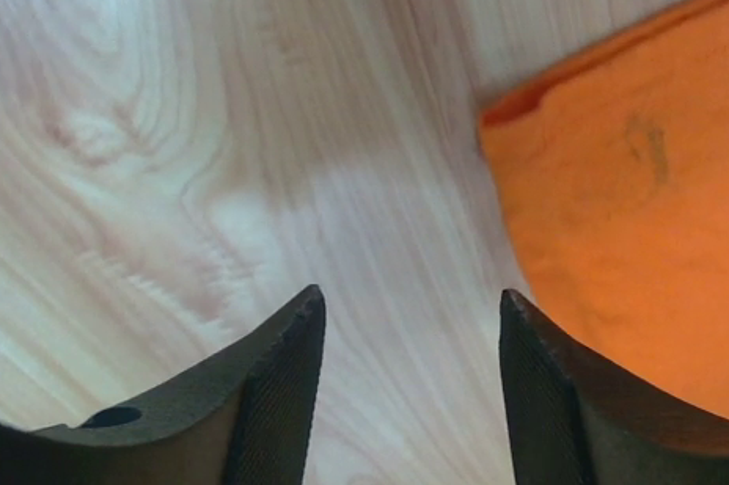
In this picture, the orange cloth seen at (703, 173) is left of the gripper or right?

Right

Along the approach axis only, how far from the fingertips to the orange cloth?

58 mm

